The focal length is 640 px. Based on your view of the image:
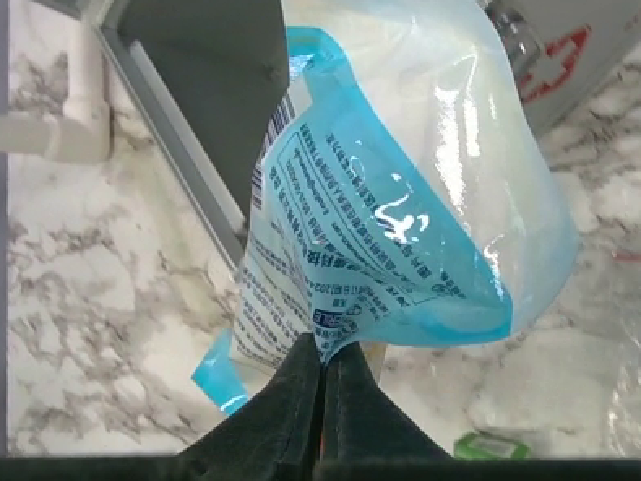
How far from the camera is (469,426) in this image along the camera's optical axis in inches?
12.32

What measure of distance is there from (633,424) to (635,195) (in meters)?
0.098

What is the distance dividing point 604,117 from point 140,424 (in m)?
0.397

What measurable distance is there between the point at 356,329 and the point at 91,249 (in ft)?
1.511

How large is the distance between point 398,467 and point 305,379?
0.261ft

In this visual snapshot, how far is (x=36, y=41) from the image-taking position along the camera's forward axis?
23.51 inches

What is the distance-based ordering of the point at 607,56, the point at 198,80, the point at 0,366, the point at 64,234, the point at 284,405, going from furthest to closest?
the point at 0,366
the point at 64,234
the point at 198,80
the point at 607,56
the point at 284,405

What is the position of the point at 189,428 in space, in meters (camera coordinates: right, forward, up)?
(-0.094, 0.457, -0.135)

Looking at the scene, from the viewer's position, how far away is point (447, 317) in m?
0.112

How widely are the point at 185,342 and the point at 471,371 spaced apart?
0.740 feet

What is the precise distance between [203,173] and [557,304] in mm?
167

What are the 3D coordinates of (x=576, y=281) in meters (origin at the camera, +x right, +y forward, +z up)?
(0.115, 0.278, -0.019)

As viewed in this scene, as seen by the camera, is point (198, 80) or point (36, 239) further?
point (36, 239)

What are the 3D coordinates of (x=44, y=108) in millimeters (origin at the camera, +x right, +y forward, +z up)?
(-247, 589, 118)

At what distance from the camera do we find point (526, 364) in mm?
294

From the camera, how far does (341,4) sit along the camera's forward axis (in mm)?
110

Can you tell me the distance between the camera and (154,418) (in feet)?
1.584

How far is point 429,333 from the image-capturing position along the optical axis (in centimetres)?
11.5

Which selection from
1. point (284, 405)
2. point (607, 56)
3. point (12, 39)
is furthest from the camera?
point (12, 39)

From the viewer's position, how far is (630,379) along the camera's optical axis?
0.862 ft

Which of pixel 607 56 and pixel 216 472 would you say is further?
pixel 607 56

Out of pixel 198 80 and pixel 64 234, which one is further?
pixel 64 234

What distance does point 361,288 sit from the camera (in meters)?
0.117
